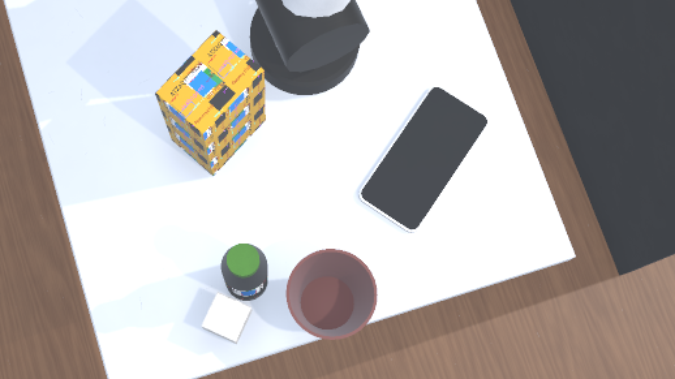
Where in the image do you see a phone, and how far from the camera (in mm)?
(424, 159), 1035 mm

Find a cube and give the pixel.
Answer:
(227, 318)

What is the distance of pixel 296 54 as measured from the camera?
0.930m

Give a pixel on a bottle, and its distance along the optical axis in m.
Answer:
(245, 271), 0.870 m

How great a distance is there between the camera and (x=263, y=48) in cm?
102.3

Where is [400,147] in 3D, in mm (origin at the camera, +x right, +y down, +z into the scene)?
(67, -44, 1036)

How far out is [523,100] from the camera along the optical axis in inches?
73.70

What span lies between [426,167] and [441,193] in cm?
3.2

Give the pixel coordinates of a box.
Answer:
(214, 102)

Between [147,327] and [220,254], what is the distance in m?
0.106

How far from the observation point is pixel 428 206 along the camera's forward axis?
102.3cm

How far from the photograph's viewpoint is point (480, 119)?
41.30 inches

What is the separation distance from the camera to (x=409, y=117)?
41.16 inches

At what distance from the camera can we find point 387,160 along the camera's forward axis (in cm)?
103.2

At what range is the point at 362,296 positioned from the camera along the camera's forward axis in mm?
966

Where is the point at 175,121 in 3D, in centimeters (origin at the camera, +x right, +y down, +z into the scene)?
(-15.6, -6.5, 92.3)
